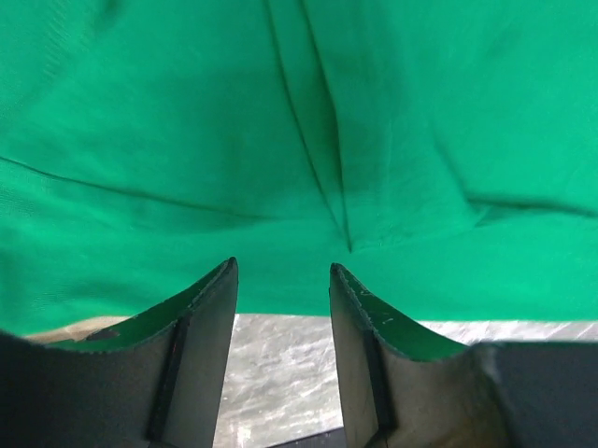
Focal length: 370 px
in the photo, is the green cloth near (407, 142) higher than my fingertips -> yes
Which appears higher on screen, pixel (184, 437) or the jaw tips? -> the jaw tips
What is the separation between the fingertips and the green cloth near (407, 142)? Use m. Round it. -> approx. 0.08 meters
